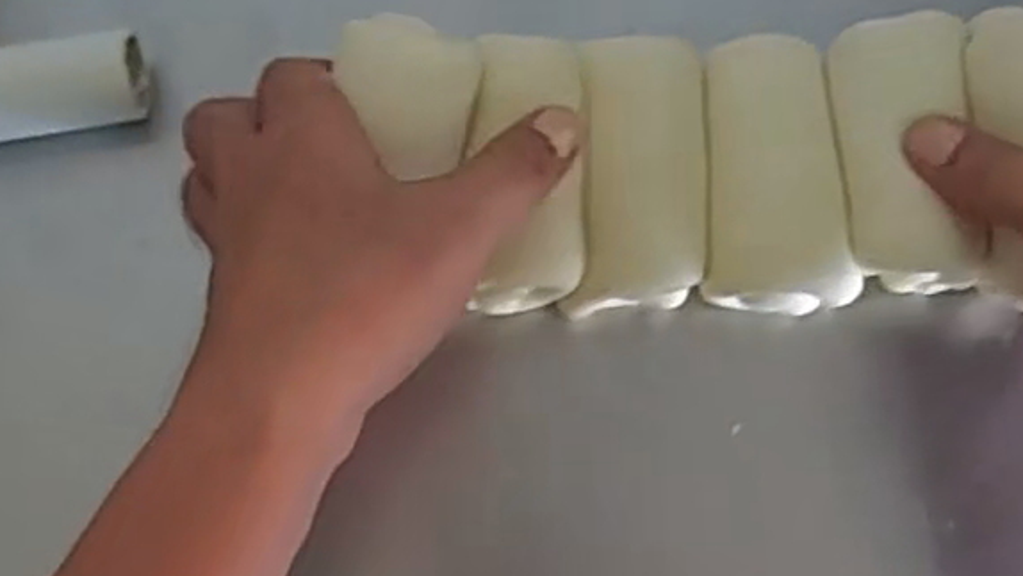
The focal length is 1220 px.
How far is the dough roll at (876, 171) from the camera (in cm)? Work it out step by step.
Opposite edges: (894, 16), (909, 293)
True span ≈ 9.2 cm
Span in the image = sqrt((909 - 894)^2 + (293 - 16)^2) = 277 px
Distance = focal length * true span / span in the image = 1220 * 9.2 / 277 = 40.5 cm
